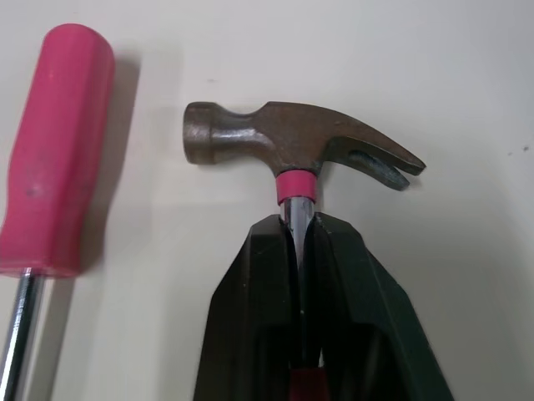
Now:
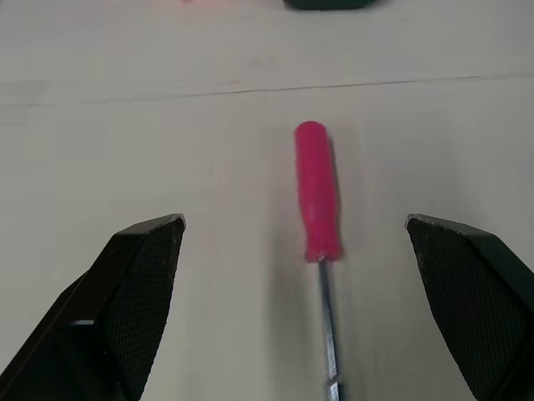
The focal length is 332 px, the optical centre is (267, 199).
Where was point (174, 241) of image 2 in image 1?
on the gripper
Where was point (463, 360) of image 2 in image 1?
on the gripper
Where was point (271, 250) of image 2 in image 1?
out of view
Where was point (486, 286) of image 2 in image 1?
on the gripper
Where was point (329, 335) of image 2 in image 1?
out of view
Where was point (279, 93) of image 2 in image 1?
out of view
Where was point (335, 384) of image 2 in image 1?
out of view
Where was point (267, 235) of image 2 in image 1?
out of view
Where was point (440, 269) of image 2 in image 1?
on the gripper
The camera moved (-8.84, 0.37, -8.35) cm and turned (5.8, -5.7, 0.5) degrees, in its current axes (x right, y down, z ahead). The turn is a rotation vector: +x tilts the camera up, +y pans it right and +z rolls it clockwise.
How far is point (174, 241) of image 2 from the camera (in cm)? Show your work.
In image 1: it moves with the camera, so can't triangulate
Estimated depth ~ 9.2 cm
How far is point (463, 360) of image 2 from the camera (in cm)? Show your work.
In image 1: it moves with the camera, so can't triangulate
Estimated depth ~ 7.2 cm
